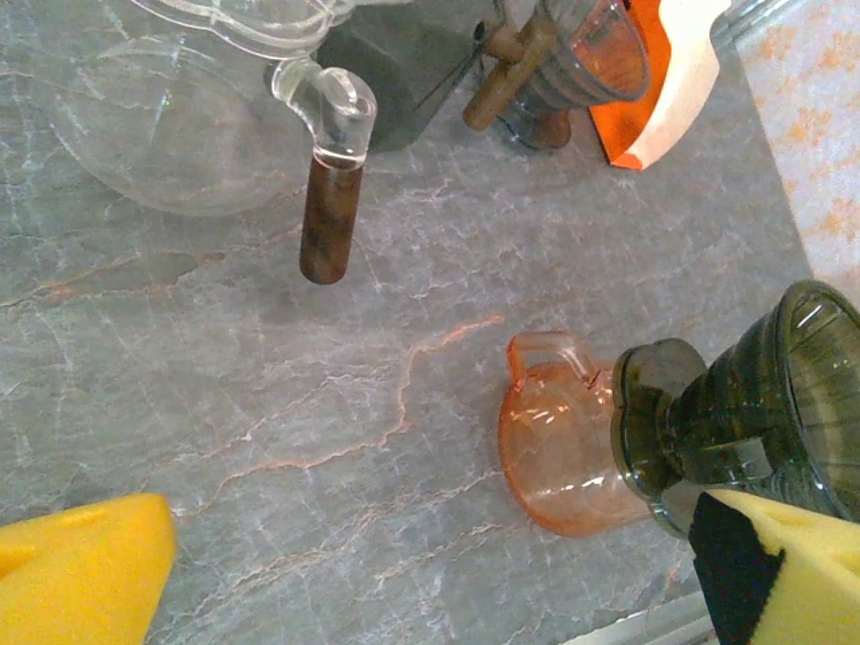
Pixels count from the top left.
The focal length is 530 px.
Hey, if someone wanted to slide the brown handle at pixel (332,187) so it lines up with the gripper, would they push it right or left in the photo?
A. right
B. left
A

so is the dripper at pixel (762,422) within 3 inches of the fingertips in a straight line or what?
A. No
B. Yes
A

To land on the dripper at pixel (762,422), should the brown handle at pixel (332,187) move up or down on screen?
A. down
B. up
A

